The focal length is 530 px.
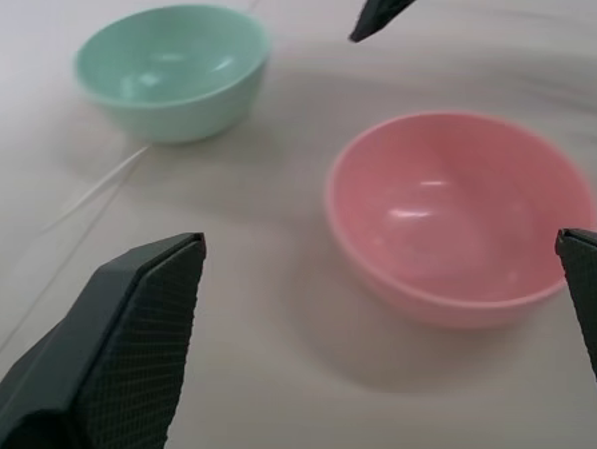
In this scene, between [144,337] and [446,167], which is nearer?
[144,337]

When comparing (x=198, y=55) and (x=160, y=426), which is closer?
(x=160, y=426)

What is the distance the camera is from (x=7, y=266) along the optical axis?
1.072ft

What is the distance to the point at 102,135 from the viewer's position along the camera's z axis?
39.8 centimetres

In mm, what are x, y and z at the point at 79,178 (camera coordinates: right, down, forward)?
(-149, -32, 370)

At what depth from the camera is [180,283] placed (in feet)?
0.293

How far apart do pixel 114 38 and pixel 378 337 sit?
11.78 inches

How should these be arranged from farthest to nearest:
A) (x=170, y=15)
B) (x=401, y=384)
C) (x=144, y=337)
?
(x=170, y=15), (x=401, y=384), (x=144, y=337)

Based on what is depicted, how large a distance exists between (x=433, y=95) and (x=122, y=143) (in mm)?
232

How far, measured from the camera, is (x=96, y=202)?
1.160 feet

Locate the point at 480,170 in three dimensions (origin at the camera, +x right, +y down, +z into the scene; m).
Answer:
(0.108, -0.032, 0.307)

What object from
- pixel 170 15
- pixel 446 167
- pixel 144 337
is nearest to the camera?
pixel 144 337

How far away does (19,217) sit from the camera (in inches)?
13.86

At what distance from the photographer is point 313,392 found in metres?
0.251

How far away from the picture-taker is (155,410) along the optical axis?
77 millimetres

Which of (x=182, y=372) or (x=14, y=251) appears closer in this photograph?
(x=182, y=372)

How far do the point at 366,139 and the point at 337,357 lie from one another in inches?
4.61

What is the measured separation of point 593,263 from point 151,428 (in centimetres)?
7.4

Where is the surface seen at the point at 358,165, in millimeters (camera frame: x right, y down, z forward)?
(34, -33, 292)

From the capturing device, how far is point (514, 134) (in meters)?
0.281

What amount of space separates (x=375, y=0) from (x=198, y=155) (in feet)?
0.546

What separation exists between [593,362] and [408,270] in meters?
0.202

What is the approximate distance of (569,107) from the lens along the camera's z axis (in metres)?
0.368
